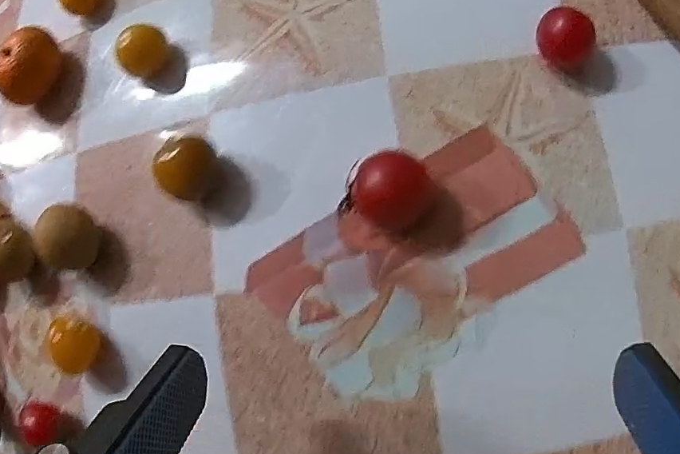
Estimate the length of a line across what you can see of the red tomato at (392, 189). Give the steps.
Physical span ~ 2.2 cm
Edge pixels: (375, 228), (408, 154)
Apparent span = sqrt((408 - 375)**2 + (228 - 154)**2) = 81 px
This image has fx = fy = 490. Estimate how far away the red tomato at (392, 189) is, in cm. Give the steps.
Depth = focal length * physical span / apparent span = 490 * 2.2 / 81 = 13.3 cm
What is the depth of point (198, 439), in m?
0.14
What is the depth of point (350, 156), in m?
0.16
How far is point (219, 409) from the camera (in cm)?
14.3
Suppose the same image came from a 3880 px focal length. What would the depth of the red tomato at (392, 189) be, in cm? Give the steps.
Depth = focal length * physical span / apparent span = 3880 * 2.2 / 81 = 105.4 cm
